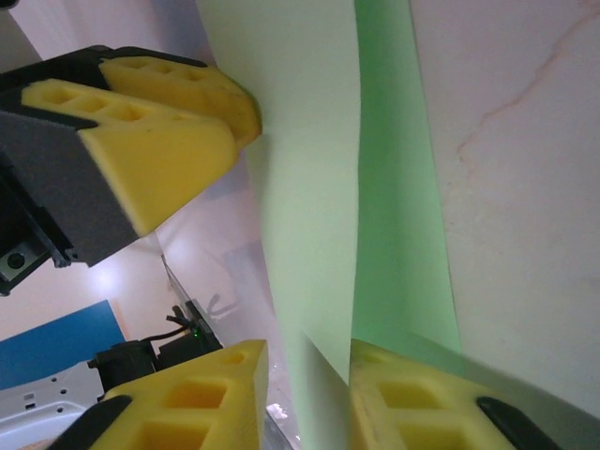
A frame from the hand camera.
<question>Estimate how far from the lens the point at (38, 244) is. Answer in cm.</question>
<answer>14.1cm from the camera.</answer>
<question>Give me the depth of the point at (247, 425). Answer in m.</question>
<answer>It's roughly 0.065m from the lens.</answer>
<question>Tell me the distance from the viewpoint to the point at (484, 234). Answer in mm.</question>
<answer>Somewhere near 70mm.</answer>
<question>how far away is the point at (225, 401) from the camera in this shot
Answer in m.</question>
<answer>Somewhere near 0.063m.</answer>
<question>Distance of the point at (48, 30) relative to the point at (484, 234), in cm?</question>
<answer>That's roughly 76.5cm.</answer>
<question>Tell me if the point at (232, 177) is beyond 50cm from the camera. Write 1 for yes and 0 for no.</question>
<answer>0</answer>
